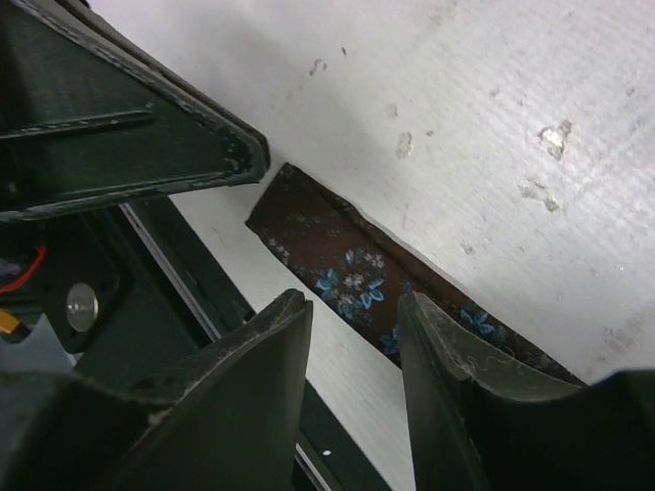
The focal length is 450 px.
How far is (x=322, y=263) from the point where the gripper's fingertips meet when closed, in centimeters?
5.6

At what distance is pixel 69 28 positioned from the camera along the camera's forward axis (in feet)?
0.42

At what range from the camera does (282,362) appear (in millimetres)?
104

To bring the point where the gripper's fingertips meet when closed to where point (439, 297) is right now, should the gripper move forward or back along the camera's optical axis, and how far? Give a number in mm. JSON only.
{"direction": "forward", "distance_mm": 28}

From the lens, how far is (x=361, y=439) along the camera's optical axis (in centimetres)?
19.2

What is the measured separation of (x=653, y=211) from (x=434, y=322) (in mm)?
95

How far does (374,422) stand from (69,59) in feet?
0.56

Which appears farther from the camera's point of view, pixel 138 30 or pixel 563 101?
pixel 138 30

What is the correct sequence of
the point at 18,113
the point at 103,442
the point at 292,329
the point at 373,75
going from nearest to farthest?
the point at 103,442
the point at 292,329
the point at 18,113
the point at 373,75

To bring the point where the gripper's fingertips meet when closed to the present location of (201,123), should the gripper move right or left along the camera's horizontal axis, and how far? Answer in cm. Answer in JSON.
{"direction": "left", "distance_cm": 4.7}

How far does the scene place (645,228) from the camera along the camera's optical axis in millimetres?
141

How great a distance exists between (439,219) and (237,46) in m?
0.15

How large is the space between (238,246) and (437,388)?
16.7cm

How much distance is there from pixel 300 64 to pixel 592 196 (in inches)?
5.70

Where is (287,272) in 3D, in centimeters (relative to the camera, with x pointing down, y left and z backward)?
(1.3, 1.9, -21.6)

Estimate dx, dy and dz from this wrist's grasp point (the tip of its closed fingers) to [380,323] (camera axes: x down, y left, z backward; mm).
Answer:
(15, -14, -36)

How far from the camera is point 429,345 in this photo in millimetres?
93

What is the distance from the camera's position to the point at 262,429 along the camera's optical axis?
8.5 cm

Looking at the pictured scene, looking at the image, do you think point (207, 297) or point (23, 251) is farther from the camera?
point (23, 251)

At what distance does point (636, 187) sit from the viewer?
0.14 m

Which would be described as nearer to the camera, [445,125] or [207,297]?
[445,125]

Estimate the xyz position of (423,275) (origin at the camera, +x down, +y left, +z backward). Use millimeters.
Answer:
(12, -38, -175)

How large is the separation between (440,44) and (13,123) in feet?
0.51

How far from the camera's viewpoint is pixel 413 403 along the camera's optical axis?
4.60 inches

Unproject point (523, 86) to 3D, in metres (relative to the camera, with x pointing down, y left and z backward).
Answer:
(-0.061, -0.075, -0.164)

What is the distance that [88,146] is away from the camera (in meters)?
0.14

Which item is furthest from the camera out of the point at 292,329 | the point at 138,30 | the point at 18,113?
the point at 138,30
